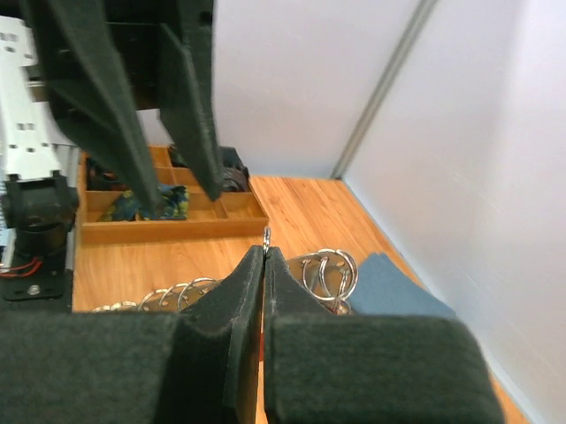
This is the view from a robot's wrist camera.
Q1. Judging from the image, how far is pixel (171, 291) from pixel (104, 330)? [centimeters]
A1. ~57.0 centimeters

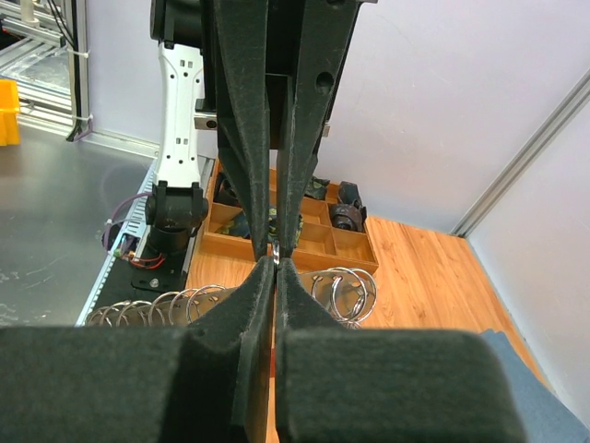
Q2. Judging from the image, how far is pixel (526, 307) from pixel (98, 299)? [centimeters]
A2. ~86.4 centimeters

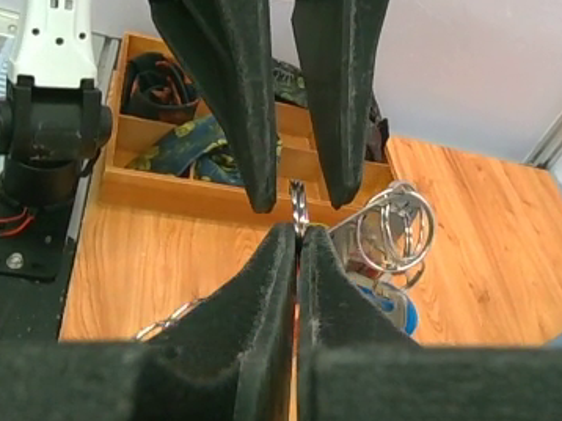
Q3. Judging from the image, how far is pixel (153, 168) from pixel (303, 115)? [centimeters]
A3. ~22.8 centimeters

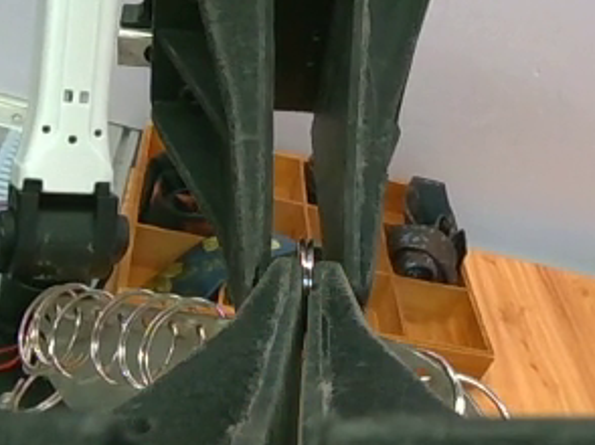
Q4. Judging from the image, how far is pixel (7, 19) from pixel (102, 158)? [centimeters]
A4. ~35.0 centimeters

